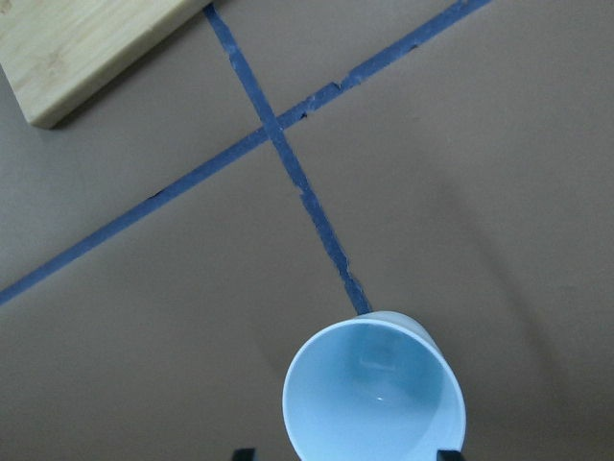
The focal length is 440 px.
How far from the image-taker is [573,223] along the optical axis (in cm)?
23.9

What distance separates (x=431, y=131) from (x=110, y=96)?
0.227 metres

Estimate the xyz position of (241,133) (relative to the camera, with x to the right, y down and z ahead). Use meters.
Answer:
(-0.044, -0.063, 0.292)

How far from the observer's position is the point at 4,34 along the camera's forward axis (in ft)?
1.079

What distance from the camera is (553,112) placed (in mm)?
241

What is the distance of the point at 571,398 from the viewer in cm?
23.9

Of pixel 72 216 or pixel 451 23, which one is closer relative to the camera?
pixel 451 23

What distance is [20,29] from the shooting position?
325 millimetres

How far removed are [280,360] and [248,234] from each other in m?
0.084

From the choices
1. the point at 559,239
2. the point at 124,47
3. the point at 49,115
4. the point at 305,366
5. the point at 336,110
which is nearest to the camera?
the point at 305,366

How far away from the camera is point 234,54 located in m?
0.293

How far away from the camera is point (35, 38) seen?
321 mm

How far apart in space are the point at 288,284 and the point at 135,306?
0.116 m

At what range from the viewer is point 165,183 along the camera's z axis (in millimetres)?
308

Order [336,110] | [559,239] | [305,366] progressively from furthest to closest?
[336,110] → [559,239] → [305,366]

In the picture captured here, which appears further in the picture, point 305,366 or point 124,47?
point 124,47

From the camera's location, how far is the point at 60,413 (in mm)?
334

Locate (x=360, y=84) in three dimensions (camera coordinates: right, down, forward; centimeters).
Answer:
(3.2, -8.8, 27.1)

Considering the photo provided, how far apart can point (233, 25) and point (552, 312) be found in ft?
0.859

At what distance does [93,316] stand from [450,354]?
249mm

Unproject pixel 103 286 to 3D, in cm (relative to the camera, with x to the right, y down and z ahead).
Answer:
(-14.9, 4.2, 32.3)

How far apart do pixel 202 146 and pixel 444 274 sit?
0.579ft

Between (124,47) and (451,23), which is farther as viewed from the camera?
(124,47)
